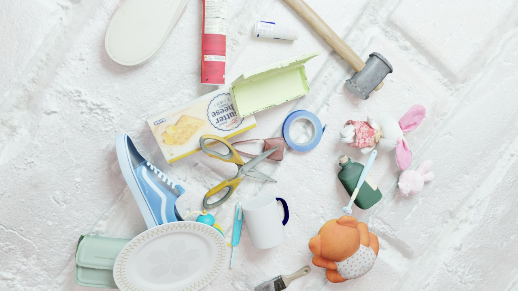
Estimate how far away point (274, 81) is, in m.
0.724
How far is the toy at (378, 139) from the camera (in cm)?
83.9
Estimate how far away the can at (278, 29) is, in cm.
78.3
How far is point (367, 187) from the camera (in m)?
0.831
